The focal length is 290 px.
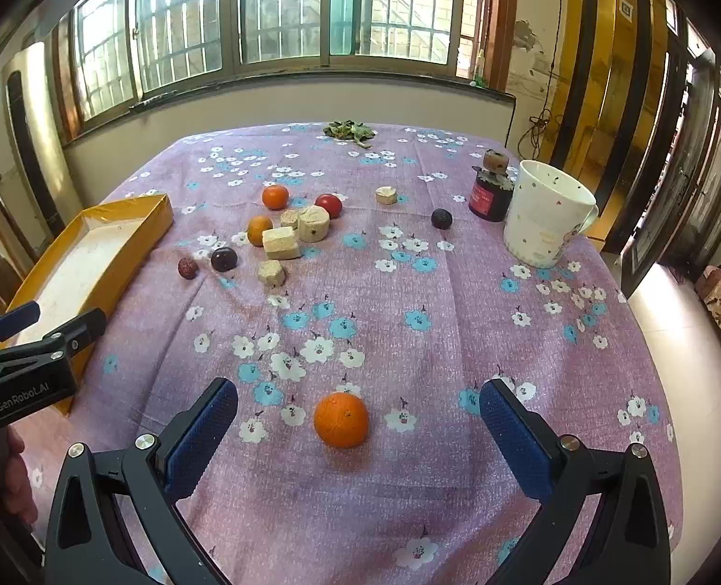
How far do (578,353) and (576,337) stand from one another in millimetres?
20

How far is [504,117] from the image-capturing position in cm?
110.5

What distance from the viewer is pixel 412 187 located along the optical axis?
1.351 ft

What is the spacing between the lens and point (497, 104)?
106.4cm

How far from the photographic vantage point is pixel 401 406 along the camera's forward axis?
0.626 feet

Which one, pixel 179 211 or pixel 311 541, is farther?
pixel 179 211

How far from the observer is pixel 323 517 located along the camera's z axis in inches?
5.27

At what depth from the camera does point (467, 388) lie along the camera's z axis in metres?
0.199

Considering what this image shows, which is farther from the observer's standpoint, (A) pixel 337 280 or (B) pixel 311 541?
(A) pixel 337 280

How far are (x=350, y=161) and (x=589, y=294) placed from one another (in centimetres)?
42.9

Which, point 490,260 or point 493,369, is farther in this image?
point 490,260

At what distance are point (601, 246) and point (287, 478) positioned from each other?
151.5 cm

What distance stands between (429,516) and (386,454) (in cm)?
5.2

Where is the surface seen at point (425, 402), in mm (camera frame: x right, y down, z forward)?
(47, 79, 195)

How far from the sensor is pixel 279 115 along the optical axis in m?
1.148

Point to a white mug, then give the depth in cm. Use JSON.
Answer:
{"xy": [543, 215], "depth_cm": 25.3}

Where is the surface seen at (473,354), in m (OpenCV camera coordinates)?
(0.093, 0.051, 0.221)

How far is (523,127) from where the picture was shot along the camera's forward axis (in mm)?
1121

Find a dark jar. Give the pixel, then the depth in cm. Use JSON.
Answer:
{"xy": [489, 196], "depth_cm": 33.9}
